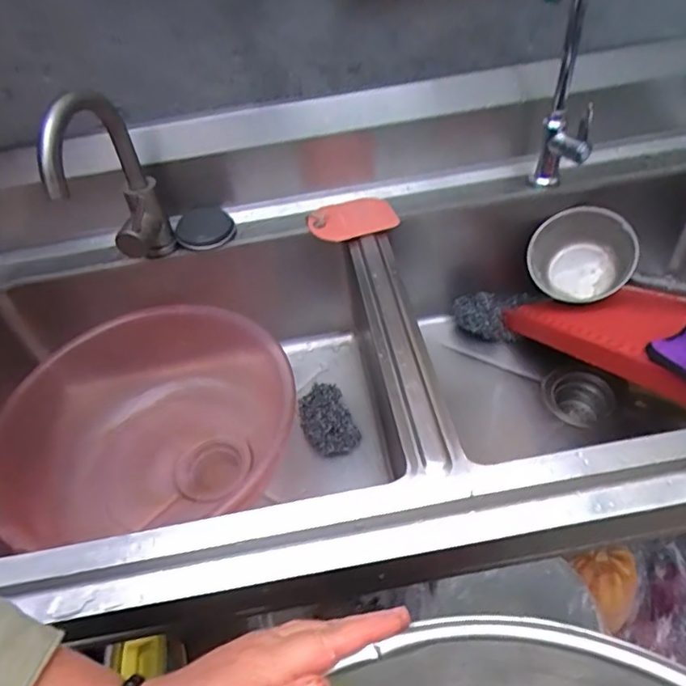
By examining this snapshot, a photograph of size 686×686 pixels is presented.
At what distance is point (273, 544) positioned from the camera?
0.485 m

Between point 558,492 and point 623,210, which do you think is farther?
point 623,210

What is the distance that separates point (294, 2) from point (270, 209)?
0.262 meters

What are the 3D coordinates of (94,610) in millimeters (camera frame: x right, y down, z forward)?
(-201, 216, 451)

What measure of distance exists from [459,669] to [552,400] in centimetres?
56.5

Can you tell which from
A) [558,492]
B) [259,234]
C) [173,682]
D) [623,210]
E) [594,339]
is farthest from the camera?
[623,210]

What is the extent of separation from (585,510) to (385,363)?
24.0 cm

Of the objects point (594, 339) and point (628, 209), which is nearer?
point (594, 339)

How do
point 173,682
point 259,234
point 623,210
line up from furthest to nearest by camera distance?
1. point 623,210
2. point 259,234
3. point 173,682

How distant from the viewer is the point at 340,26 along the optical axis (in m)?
0.724

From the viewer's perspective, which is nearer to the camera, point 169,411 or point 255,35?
point 255,35

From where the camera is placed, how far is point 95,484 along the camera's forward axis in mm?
754

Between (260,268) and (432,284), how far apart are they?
0.903 ft

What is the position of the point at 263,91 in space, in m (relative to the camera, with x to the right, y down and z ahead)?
(-0.114, -0.359, 0.797)

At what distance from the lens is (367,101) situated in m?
0.778

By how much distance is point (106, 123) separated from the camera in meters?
0.704

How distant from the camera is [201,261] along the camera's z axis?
2.581 ft

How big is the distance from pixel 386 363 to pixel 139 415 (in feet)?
1.394

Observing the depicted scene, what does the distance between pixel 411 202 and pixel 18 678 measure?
2.247 feet

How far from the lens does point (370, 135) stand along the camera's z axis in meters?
0.727

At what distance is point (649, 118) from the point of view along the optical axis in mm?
831

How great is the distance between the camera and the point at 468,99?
0.805m

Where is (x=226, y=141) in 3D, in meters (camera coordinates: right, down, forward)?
(-0.157, -0.271, 0.748)
